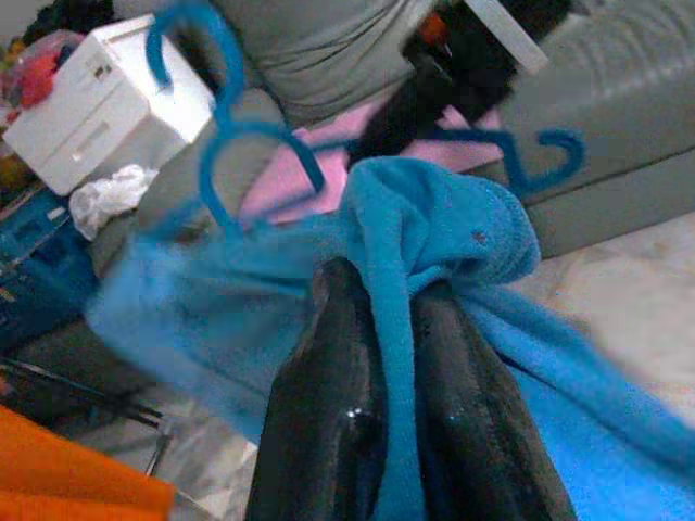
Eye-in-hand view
Q: Is it point x=602, y=237 or point x=504, y=80 that's closer to the camera?
a) point x=602, y=237
b) point x=504, y=80
A: b
Q: Which has the larger distance to the camera, point x=110, y=117 or point x=662, y=472?
a) point x=662, y=472
b) point x=110, y=117
A: b
Q: Tell me the distance between the camera and point x=226, y=485.
a) 55 centimetres
b) 103 centimetres
A: b
Q: Let me check the distance from point x=662, y=472 to point x=110, y=117.
a) 114 centimetres
b) 57 centimetres
c) 225 centimetres
d) 29 centimetres
A: a
Q: Give the depth of point x=483, y=316 relative to the camera.
a) 5 centimetres
b) 10 centimetres
A: b
